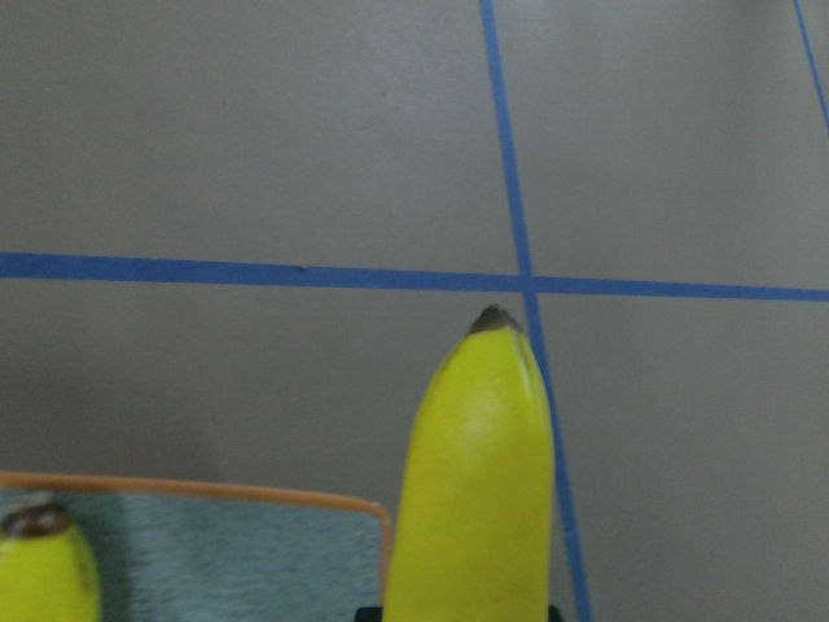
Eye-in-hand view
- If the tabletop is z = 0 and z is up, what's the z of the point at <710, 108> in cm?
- 0.0 centimetres
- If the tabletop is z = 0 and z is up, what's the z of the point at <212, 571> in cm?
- 2.2 centimetres
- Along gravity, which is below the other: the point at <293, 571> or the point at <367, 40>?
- the point at <367, 40>
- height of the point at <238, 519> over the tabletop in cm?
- 2.0 centimetres
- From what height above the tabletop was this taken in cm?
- 27.7 centimetres
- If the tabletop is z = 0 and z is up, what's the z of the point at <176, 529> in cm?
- 2.1 centimetres
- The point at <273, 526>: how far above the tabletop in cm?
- 2.0 centimetres
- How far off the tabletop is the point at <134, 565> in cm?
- 2.2 centimetres
